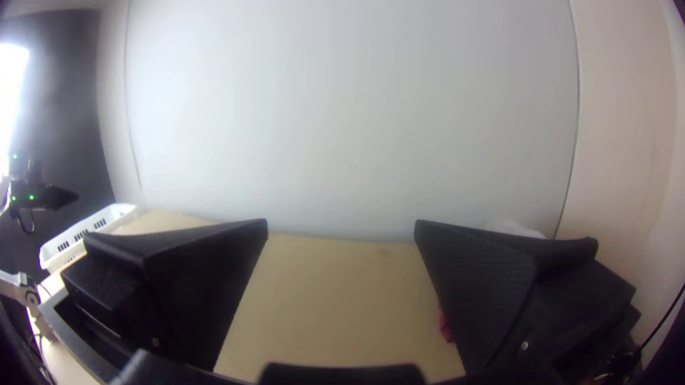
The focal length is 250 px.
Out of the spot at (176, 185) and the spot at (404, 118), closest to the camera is the spot at (404, 118).
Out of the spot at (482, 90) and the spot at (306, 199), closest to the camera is the spot at (482, 90).
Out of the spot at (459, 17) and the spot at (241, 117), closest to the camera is the spot at (459, 17).
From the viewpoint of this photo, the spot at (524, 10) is 435 millimeters away.
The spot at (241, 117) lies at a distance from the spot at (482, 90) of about 705 millimeters.
